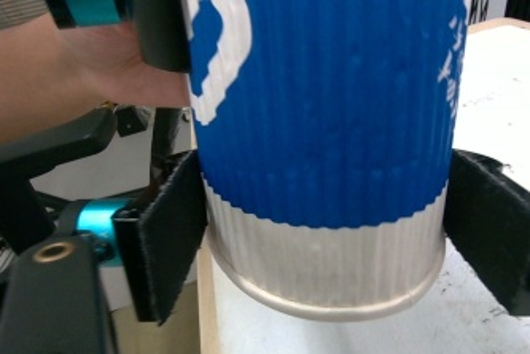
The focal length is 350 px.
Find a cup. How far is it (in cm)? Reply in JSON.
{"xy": [320, 144], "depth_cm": 7.0}
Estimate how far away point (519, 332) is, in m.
0.19
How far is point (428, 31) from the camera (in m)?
0.06
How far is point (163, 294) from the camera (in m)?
0.08
